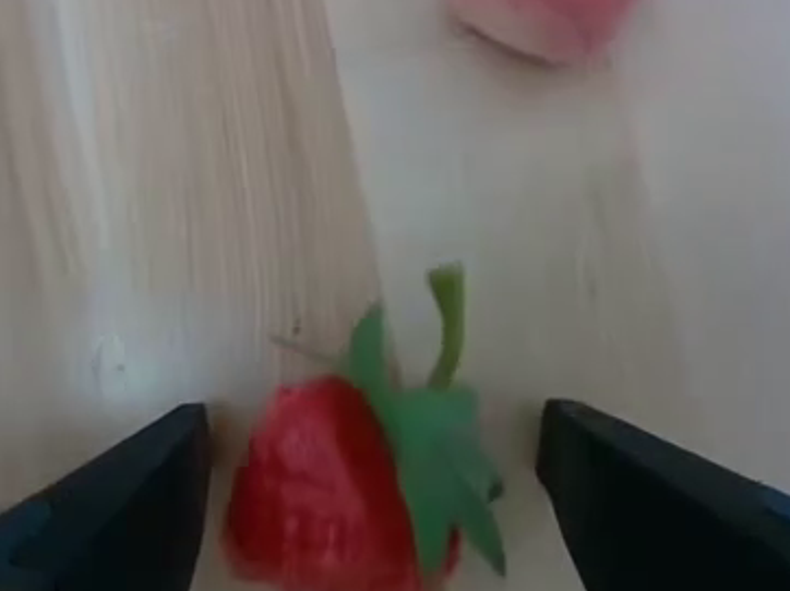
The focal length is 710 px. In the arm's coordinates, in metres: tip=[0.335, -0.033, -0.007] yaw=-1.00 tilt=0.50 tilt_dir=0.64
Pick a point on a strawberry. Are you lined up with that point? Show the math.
Strawberry: pixel (367, 474)
Spot straight below the gripper: (373, 431)
Offset right in the image ≈ -0.001 m
Offset up in the image ≈ -0.005 m
Image right, in the arm's axes = (cos(yaw), sin(yaw)) = (cos(-1.00), sin(-1.00)) = (0.540, -0.841)
Image up, in the arm's axes = (-sin(yaw), cos(yaw)) = (0.841, 0.540)
Move = offset right · image right + offset up · image up = -0.001 · (0.540, -0.841) + (-0.005) · (0.841, 0.540) = (-0.005, -0.002) m
Target = tip + move = (0.335, -0.033) + (-0.005, -0.002) = (0.330, -0.035) m
Distance to move = √((-0.005)² + (-0.002)²) = 0.005 m
Lined up (within 0.02 m)? 0.005 < 0.02, so yes
